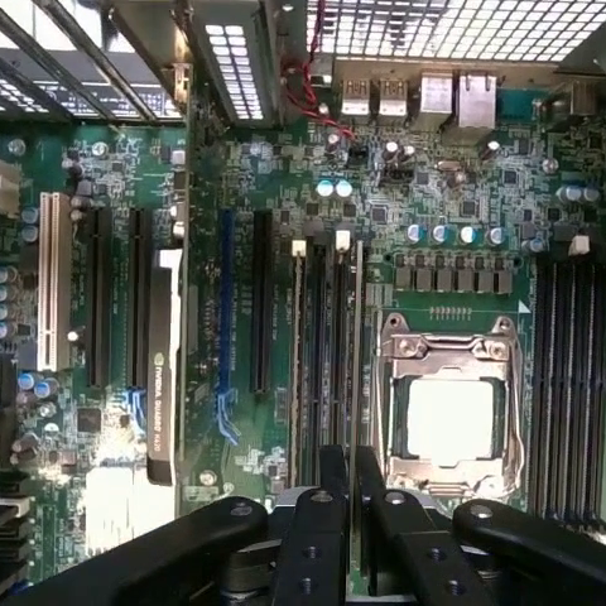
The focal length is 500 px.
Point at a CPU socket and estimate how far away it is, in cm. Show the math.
Position in the image: (450, 398)
Edge pixels: (451, 335), (451, 496)
Apparent size = 496 - 335 = 161 px
Physical size ≈ 8.2 cm
Distance = focal length · physical size / apparent size = 500 · 8.2 / 161 = 25.5 cm
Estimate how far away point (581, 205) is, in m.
0.254
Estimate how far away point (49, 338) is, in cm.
23.7
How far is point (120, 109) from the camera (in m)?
0.232
